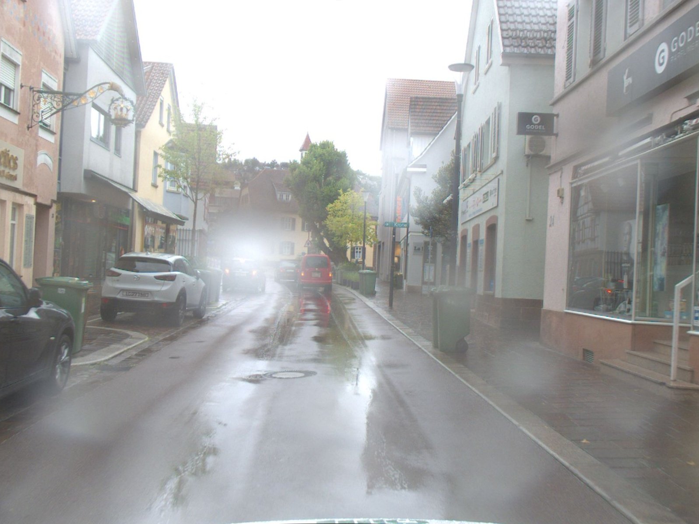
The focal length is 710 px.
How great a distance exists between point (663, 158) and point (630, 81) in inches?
45.0

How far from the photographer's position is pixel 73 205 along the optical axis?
24.5 meters

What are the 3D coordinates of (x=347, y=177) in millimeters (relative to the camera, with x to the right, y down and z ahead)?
(-217, -6684, 58382)

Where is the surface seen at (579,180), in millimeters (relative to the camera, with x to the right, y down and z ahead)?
(3951, -1333, 12176)

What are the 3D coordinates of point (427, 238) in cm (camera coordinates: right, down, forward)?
(414, -120, 3786)

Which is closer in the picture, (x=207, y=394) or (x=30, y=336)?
(x=30, y=336)

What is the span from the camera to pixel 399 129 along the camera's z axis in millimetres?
54708

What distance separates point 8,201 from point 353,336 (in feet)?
101

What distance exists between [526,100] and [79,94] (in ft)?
45.9

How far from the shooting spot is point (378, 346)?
1278 centimetres

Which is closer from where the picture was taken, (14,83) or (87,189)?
(14,83)

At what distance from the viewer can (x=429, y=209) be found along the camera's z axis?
33283 millimetres

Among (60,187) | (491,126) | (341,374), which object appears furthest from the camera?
(60,187)

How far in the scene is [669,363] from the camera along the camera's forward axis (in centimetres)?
866

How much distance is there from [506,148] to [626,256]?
571cm

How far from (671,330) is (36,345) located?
790cm

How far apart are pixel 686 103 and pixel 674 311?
273cm

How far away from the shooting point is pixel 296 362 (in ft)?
35.5

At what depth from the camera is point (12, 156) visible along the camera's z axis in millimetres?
17868

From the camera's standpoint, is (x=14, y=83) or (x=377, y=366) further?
(x=14, y=83)

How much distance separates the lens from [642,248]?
970 centimetres

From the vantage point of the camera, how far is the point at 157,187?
33101mm

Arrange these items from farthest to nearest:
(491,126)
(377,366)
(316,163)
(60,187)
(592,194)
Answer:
(316,163) > (60,187) > (491,126) > (592,194) > (377,366)
